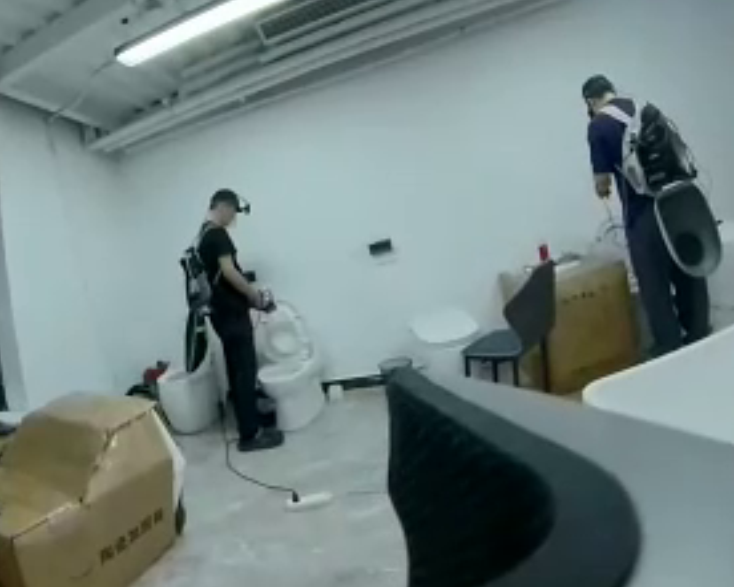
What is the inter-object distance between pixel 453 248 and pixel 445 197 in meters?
0.371

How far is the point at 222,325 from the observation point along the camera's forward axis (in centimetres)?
247.0

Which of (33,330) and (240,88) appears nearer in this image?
(33,330)

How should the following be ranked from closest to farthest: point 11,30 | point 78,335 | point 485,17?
point 11,30 → point 78,335 → point 485,17

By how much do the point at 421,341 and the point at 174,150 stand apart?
257.7 cm

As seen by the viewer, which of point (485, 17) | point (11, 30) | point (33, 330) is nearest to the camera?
point (11, 30)

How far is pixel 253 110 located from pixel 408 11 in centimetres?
147.3

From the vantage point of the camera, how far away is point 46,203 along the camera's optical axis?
2.251 meters

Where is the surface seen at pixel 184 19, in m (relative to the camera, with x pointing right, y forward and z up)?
(-0.883, 1.705, 1.488)

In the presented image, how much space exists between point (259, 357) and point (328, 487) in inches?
47.86

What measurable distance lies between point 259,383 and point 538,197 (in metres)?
2.358

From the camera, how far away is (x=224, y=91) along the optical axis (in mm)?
2661

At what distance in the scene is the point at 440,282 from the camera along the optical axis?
321.5 cm

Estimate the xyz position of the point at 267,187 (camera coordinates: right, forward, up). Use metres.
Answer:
(-0.773, 3.178, 0.854)

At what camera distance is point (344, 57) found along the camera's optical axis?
2.757 meters

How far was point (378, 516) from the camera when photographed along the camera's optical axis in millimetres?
1754

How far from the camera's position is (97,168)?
2.894 m

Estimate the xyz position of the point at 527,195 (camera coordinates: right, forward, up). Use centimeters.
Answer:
(120.8, 311.5, 66.0)

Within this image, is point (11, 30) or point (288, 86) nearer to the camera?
point (11, 30)

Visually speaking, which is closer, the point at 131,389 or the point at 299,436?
the point at 299,436

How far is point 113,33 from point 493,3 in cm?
273.8

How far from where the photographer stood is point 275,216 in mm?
3204

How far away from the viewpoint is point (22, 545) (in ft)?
2.796
